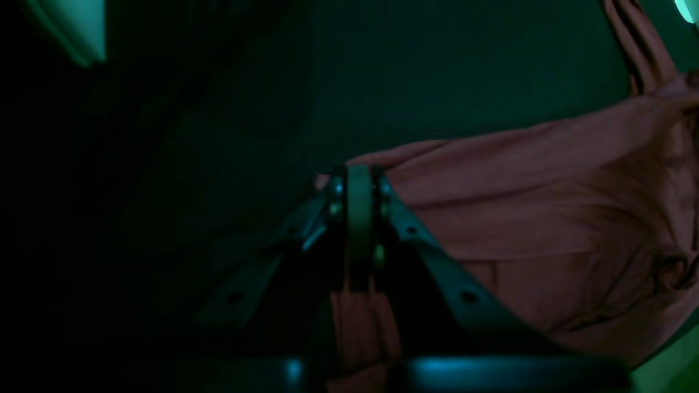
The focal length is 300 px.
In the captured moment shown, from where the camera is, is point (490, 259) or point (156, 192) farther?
point (490, 259)

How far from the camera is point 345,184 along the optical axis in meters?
0.11

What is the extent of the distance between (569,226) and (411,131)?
0.715ft

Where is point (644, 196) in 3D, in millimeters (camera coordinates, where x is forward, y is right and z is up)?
(360, 356, 4)

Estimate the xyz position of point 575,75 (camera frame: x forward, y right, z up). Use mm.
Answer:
(359, 270, 152)

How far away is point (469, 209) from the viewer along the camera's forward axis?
31.7cm

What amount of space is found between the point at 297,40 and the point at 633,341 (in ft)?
1.57

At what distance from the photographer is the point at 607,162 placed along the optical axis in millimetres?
357

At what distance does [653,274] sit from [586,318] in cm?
11.8

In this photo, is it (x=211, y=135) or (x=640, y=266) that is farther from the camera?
(x=640, y=266)

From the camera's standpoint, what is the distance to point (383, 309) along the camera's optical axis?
0.908ft

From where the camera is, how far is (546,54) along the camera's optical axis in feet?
1.15

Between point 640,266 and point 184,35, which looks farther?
point 640,266

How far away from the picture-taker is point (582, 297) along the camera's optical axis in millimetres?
329

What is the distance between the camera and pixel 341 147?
0.29 metres

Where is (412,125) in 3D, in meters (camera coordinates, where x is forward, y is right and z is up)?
(0.303, 0.058, 0.075)

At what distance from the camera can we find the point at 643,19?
394mm

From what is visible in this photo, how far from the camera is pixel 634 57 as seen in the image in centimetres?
38.4

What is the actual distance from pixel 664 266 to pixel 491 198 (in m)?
0.25

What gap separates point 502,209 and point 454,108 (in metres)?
0.12

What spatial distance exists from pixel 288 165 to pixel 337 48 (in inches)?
5.08
